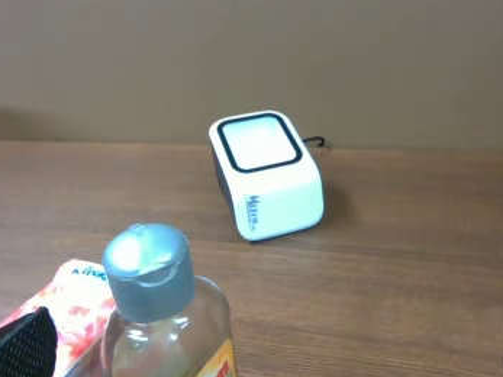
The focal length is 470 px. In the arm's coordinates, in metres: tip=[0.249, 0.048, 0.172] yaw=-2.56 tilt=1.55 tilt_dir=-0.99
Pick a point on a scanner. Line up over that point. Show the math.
Scanner: at (264, 176)
Spot straight below the gripper: below the image
Offset right in the image ≈ -0.028 m
Offset up in the image ≈ 0.327 m
Image right, in the arm's axes = (cos(yaw), sin(yaw)) = (cos(-2.56), sin(-2.56)) = (-0.836, -0.549)
Image up, in the arm's axes = (-sin(yaw), cos(yaw)) = (0.549, -0.836)
Move = offset right * image right + offset up * image up = -0.028 * (-0.836, -0.549) + 0.327 * (0.549, -0.836) = (0.203, -0.258) m
New position = tip + move = (0.249, 0.048) + (0.203, -0.258) = (0.452, -0.210) m
Distance to move = sqrt(0.203^2 + (-0.258)^2) = 0.328 m
Lined up before the move (within 0.02 m)? 0.328 >= 0.02, so no
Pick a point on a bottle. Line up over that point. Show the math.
Bottle: at (164, 338)
Spot straight below the gripper: below the image
Offset right in the image ≈ -0.048 m
Offset up in the image ≈ 0.059 m
Image right, in the arm's axes = (cos(yaw), sin(yaw)) = (cos(-2.56), sin(-2.56)) = (-0.836, -0.549)
Image up, in the arm's axes = (-sin(yaw), cos(yaw)) = (0.549, -0.836)
Move = offset right * image right + offset up * image up = -0.048 * (-0.836, -0.549) + 0.059 * (0.549, -0.836) = (0.073, -0.023) m
New position = tip + move = (0.249, 0.048) + (0.073, -0.023) = (0.322, 0.025) m
Distance to move = sqrt(0.073^2 + (-0.023)^2) = 0.077 m
Lined up before the move (within 0.02 m)? 0.077 >= 0.02, so no
